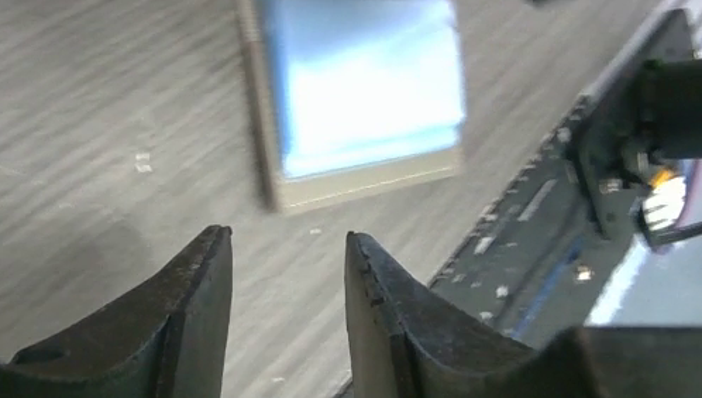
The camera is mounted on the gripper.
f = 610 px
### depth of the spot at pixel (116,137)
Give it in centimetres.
16.8cm

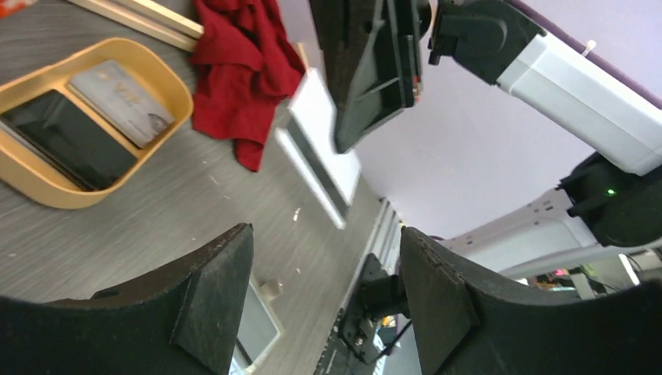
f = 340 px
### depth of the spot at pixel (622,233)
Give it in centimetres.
34.4cm

